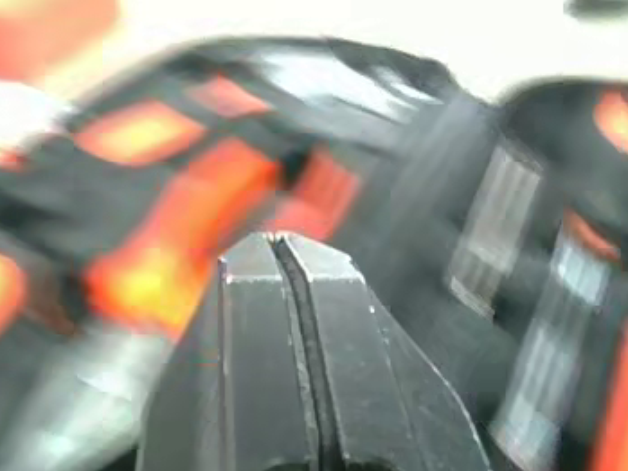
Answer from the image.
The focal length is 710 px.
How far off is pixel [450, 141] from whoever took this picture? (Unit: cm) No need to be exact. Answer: approx. 24 cm
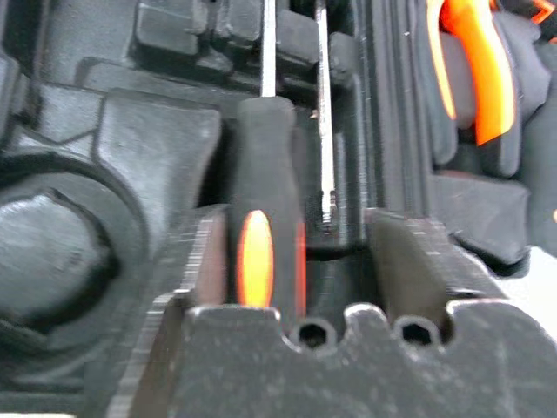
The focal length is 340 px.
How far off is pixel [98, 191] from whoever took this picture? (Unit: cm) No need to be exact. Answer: approx. 10 cm
